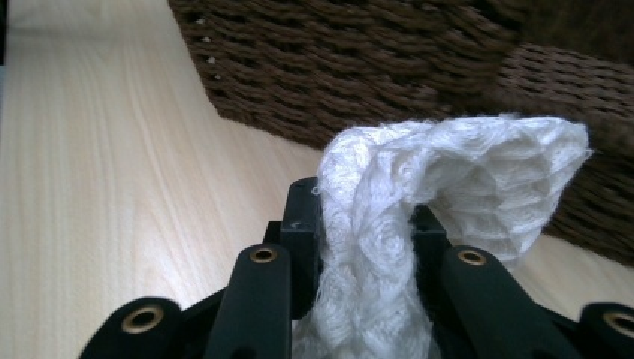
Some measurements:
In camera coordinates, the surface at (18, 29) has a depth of 26.8cm.
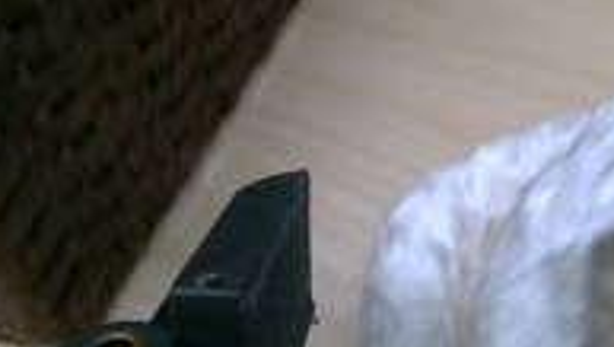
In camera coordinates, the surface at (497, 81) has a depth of 22.9cm.
